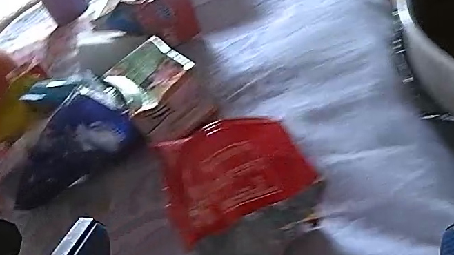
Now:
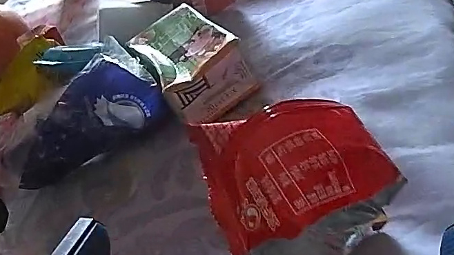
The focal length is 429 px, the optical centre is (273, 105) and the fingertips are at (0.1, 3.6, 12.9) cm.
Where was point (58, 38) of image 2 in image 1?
[43, 74]
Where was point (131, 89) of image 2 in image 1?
[105, 117]
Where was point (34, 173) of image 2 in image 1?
[27, 195]
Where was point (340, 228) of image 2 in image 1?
[278, 226]
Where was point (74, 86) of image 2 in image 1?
[56, 117]
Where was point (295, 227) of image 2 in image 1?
[225, 222]
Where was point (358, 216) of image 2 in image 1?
[293, 215]
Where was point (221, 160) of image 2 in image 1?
[174, 173]
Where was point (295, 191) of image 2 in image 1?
[225, 193]
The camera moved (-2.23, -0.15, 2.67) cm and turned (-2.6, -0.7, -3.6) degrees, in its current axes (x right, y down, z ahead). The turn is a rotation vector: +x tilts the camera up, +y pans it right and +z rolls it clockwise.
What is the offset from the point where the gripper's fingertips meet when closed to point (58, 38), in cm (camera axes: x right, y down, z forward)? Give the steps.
Match in image 1: (43, 74)
Lens distortion: too large to triangulate
Estimated depth: about 30.5 cm
Right of the camera: about -17.0 cm
Down from the camera: about -5.3 cm
From the fingertips = (right, down, depth) - fingertips = (-17.0, -5.3, 30.5) - (0.1, 3.6, 12.9) = (-17.1, -8.9, 17.6) cm
Between the fingers? no
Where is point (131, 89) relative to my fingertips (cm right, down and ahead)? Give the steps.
Match in image 1: (105, 117)
Lens distortion: too large to triangulate
Estimated depth: about 21.4 cm
Right of the camera: about -7.4 cm
Down from the camera: about -0.8 cm
From the fingertips = (right, down, depth) - fingertips = (-7.4, -0.8, 21.4) - (0.1, 3.6, 12.9) = (-7.5, -4.4, 8.5) cm
Between the fingers? no
